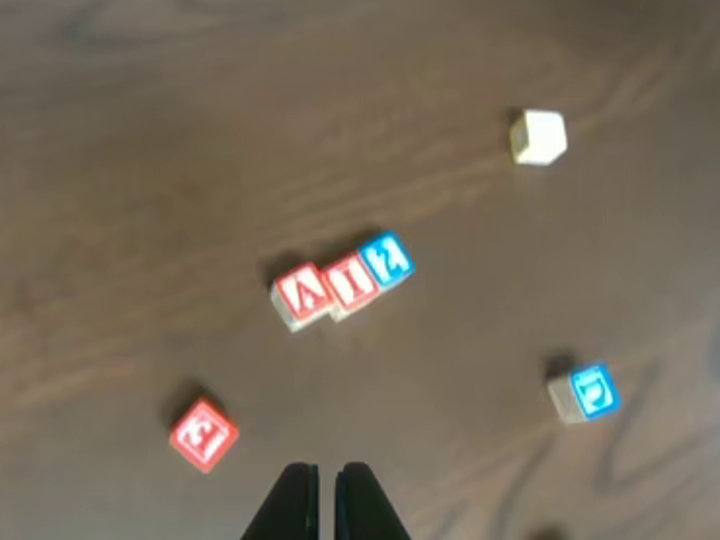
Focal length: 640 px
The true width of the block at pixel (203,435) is 3.2 cm.
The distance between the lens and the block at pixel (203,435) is 37.1 cm.
